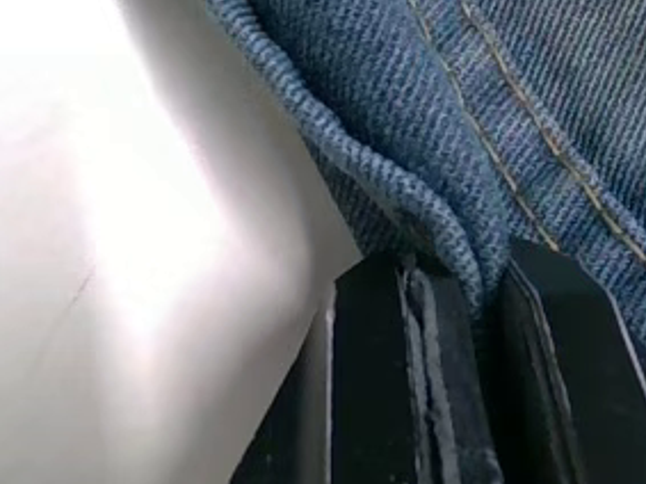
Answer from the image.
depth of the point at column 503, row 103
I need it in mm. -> 100 mm.
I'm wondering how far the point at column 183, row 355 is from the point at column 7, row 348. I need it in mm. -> 17 mm.
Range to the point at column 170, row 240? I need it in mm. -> 97 mm.
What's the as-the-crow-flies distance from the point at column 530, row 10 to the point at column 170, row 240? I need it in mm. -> 50 mm.
